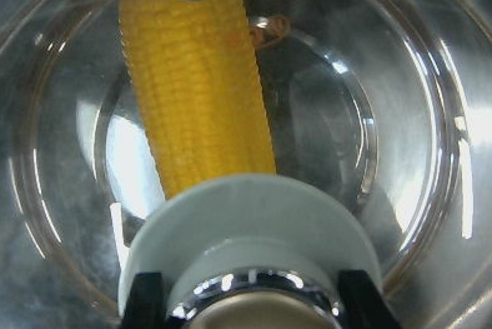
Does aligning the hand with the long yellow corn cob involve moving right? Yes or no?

no

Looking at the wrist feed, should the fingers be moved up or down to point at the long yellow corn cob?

up

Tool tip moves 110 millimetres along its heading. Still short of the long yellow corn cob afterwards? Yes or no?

no

